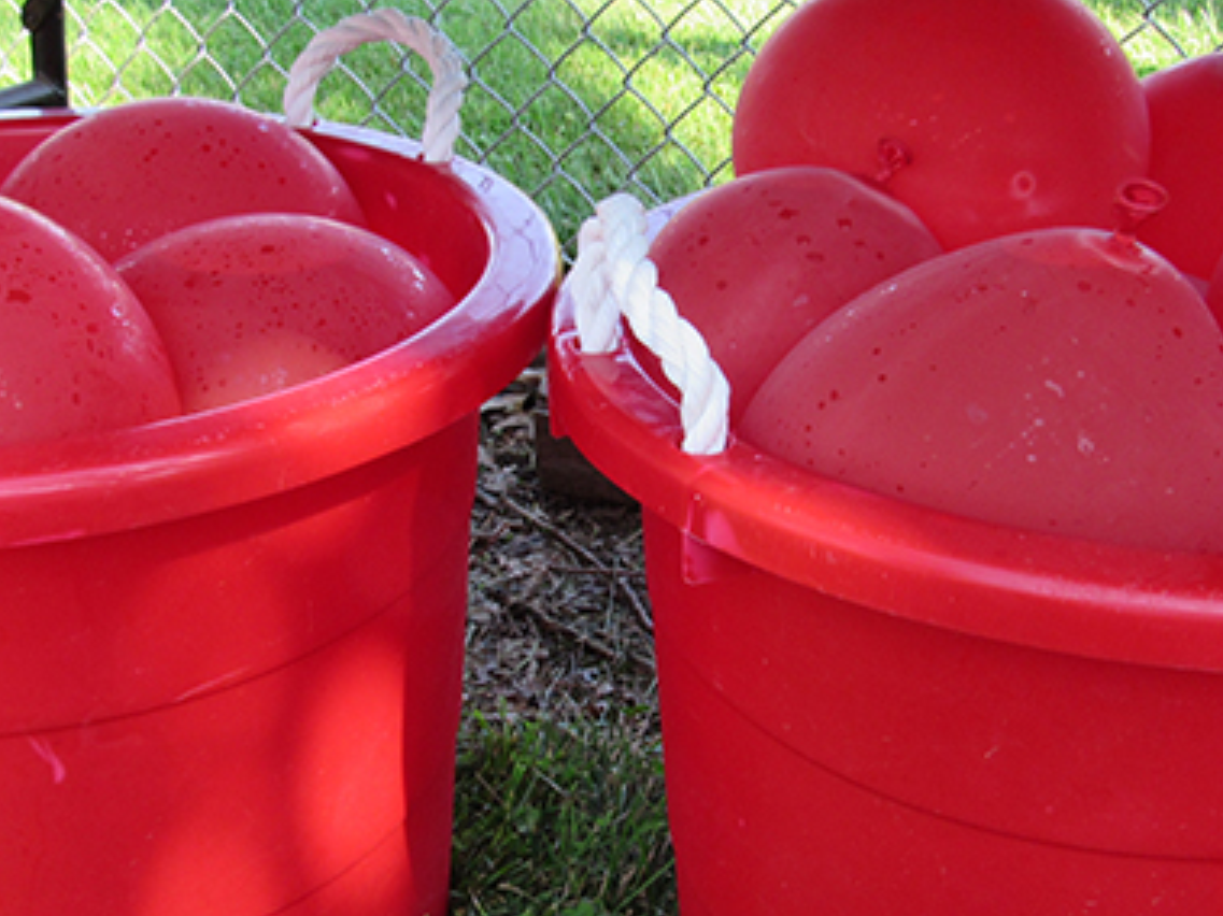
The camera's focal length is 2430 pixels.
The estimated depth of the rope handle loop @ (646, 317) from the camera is 1002 millimetres.
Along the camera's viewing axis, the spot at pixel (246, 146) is 1314 millimetres out.
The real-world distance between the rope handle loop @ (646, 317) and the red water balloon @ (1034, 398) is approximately 163 millimetres.
